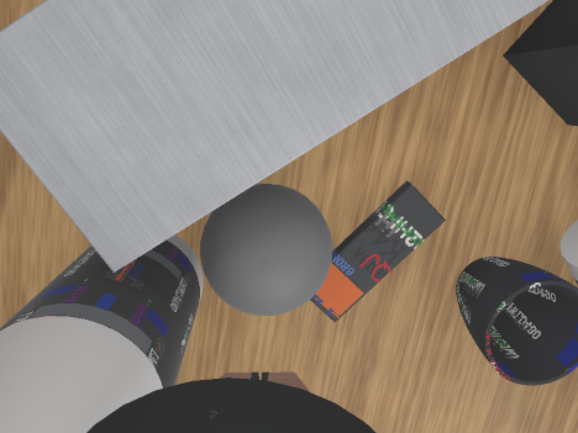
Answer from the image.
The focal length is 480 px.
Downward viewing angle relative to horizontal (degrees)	75
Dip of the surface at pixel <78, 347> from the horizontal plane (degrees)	89
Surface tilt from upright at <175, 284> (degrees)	0
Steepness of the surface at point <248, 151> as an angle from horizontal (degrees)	0
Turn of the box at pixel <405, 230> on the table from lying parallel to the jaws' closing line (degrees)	45
